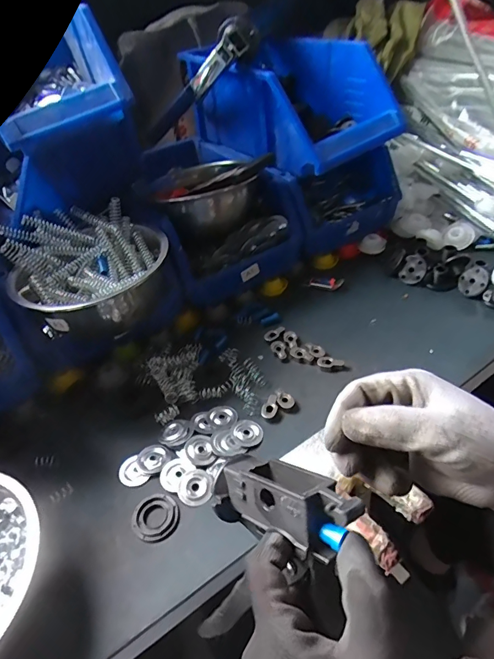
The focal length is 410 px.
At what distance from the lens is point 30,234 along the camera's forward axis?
493 mm

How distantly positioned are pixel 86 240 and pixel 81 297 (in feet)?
0.305

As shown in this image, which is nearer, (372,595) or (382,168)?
(372,595)

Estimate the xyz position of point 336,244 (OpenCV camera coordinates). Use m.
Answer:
(0.144, -0.137, 0.663)

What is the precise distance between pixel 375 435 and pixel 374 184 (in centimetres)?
55.4

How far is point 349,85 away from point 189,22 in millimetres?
295

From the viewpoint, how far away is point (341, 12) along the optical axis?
2.963 feet

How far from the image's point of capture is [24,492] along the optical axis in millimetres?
358

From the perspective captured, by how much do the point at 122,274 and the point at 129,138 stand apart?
0.216 meters

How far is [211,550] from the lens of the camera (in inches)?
14.57

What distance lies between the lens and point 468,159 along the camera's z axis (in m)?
0.709

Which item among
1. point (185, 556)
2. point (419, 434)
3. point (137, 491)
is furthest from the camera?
point (137, 491)

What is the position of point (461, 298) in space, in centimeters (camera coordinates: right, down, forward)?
(30.6, -4.4, 58.4)

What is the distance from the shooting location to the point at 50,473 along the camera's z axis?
1.436 feet

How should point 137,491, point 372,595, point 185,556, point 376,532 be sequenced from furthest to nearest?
point 137,491, point 185,556, point 376,532, point 372,595

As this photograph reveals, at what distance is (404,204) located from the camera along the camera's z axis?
0.696 m

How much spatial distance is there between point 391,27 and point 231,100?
1.547 ft

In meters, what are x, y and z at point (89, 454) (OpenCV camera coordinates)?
(-0.175, 0.139, 0.456)

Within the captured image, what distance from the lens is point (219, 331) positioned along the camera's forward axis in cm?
57.7

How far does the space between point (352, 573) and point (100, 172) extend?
568 millimetres

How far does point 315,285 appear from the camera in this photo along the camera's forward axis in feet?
2.094

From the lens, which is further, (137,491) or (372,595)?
(137,491)

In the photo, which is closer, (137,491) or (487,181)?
(137,491)
